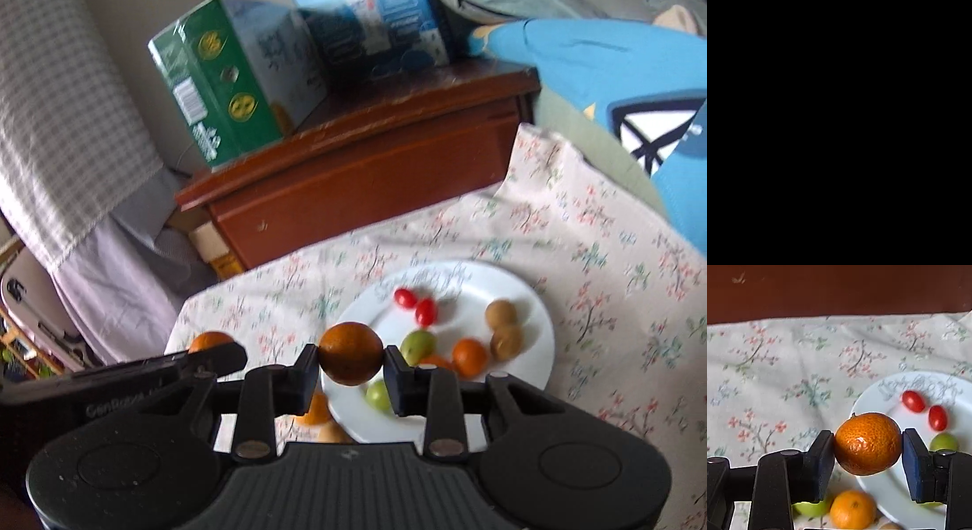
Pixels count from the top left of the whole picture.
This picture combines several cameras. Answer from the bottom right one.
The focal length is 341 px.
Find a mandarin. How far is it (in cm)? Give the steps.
Pixel: (869, 442)
Edge pixels: (865, 413), (870, 475)
Apparent span = sqrt((870 - 865)^2 + (475 - 413)^2) = 62 px
Actual span ≈ 2.8 cm
Distance = focal length * actual span / apparent span = 341 * 2.8 / 62 = 15.4 cm
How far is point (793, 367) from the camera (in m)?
0.37
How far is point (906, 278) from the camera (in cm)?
43.1
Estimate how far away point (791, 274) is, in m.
0.37
